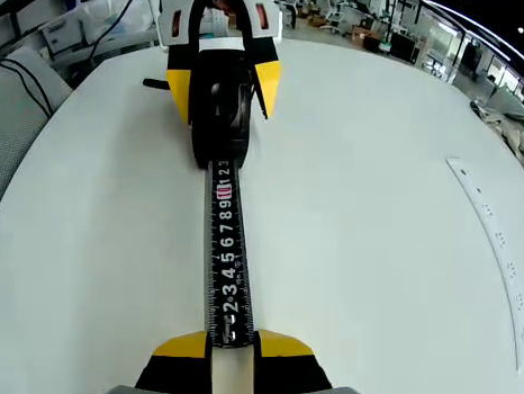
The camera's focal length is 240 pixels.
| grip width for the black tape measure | 2.2 centimeters |
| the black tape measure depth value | 12.7 centimeters |
